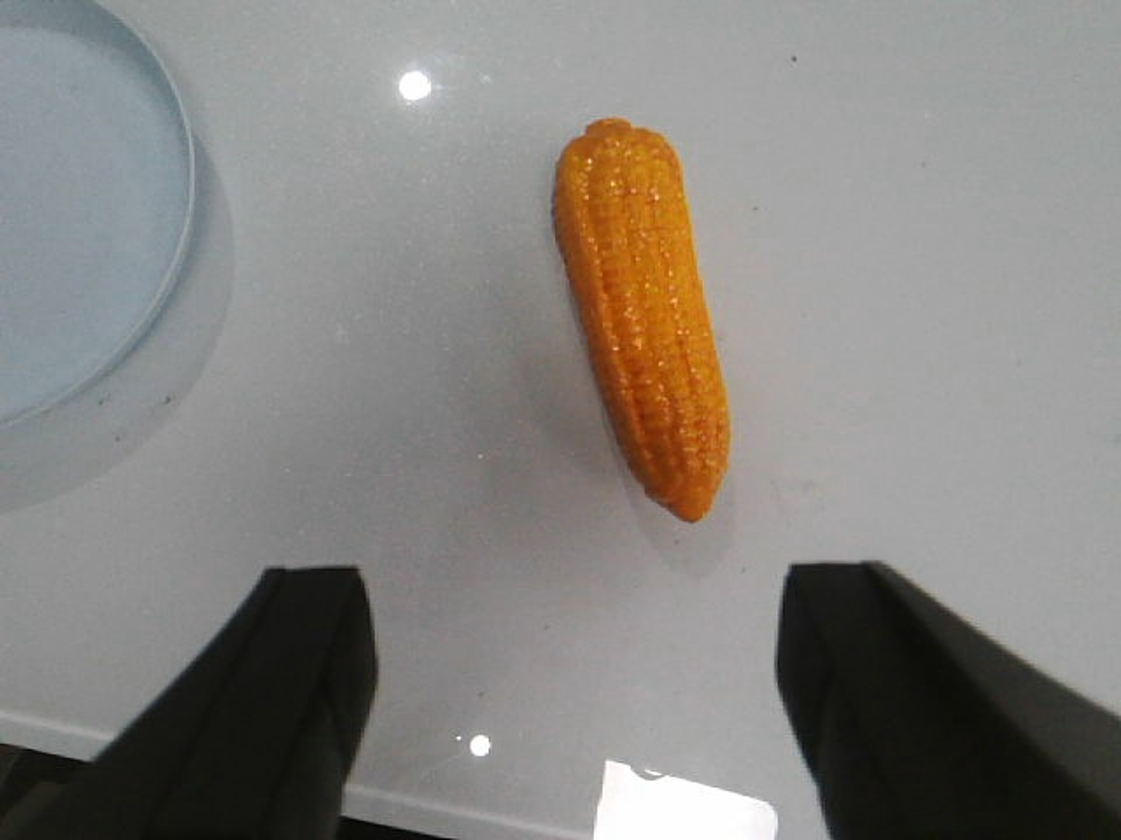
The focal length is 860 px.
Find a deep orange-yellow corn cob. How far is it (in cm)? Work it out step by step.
Location: (620, 210)
Edge pixels: (602, 121), (681, 518)
Size in pixels = √((681 − 602)² + (518 − 121)²) = 405 px
True size ≈ 13.6 cm
Depth = focal length × true size ÷ size in pixels = 860 × 13.6 ÷ 405 = 28.9 cm
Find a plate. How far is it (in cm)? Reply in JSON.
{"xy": [95, 135], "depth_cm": 33.1}
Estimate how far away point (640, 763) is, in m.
0.29
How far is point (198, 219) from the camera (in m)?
0.33
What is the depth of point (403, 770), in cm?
28.7
